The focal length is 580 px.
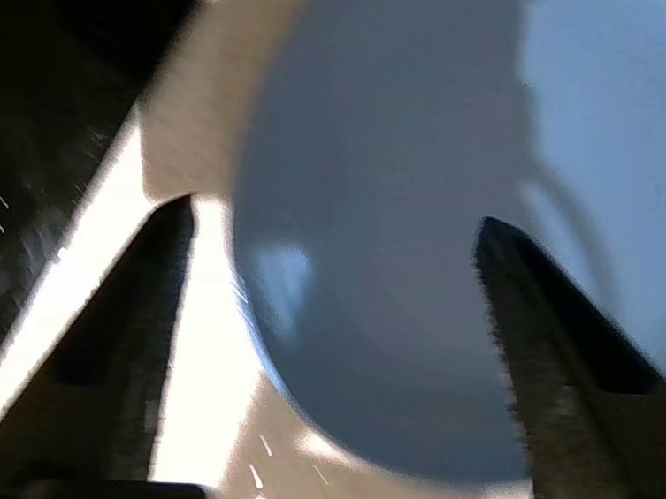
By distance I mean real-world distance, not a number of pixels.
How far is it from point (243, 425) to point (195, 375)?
25mm

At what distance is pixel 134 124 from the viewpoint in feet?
0.530

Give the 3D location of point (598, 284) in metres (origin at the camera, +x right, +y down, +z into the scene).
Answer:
(0.093, 0.012, 0.212)

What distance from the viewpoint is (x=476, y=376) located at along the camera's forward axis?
206mm

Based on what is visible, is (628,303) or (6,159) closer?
(6,159)

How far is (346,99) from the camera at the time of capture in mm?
166

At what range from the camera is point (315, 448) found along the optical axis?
0.652ft

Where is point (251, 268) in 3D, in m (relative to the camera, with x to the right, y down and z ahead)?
(-0.024, 0.006, 0.170)

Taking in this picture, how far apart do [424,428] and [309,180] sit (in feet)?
0.311

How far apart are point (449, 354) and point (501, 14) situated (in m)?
0.109

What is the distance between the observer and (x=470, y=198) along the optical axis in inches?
7.52

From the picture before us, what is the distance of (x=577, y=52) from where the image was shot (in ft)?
0.611

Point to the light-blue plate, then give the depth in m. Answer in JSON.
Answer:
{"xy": [599, 142], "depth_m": 0.199}

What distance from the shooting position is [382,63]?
166 millimetres

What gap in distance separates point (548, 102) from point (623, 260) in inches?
2.58

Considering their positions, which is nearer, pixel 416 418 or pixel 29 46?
pixel 29 46

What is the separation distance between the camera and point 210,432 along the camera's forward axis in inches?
7.32
